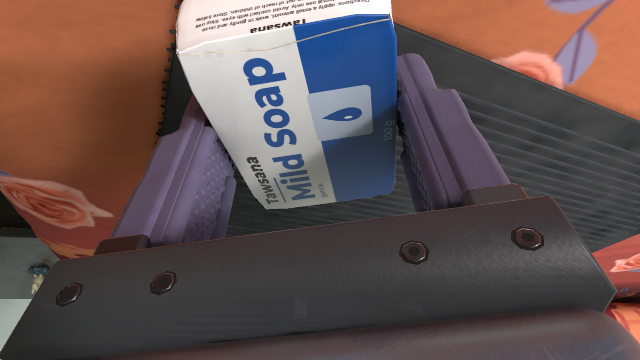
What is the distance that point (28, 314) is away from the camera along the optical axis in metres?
0.066

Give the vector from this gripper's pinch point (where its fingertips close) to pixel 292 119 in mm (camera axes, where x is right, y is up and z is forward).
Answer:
(-5, -11, -28)

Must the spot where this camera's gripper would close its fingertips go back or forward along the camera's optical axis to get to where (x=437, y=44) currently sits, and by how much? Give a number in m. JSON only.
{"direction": "forward", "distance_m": 0.078}

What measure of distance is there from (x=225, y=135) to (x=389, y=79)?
5.7 centimetres

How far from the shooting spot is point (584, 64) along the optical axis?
0.837 ft

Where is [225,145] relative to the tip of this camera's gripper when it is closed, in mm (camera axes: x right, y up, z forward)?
(-29, -18, -19)

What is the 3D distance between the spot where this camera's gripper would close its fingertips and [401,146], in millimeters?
174

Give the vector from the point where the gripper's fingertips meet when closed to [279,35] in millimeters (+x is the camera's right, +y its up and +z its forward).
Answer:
(-7, 7, -53)

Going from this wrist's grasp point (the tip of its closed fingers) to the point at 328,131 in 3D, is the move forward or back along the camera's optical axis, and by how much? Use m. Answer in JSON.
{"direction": "back", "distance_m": 0.022}

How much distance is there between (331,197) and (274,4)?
0.086m

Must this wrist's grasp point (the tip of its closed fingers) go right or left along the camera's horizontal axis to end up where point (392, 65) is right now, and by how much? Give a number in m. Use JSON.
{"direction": "right", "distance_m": 0.024}

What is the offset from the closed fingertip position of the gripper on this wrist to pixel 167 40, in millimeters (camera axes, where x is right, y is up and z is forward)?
(-85, 51, 70)

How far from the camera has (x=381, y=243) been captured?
6.4 centimetres

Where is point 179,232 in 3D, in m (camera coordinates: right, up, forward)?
(-0.034, -0.013, 0.092)

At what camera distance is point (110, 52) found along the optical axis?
0.735ft

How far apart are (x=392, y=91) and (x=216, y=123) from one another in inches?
2.22

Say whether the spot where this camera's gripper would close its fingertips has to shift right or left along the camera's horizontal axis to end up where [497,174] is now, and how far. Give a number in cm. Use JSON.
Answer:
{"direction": "right", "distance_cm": 4.3}

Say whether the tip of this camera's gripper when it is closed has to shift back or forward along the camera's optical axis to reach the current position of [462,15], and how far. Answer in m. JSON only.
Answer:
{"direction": "forward", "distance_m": 0.067}

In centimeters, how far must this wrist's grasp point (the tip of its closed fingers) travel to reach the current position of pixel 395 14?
10.3

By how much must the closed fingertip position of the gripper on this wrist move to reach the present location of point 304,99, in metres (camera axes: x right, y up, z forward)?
(-0.001, -0.006, -0.035)
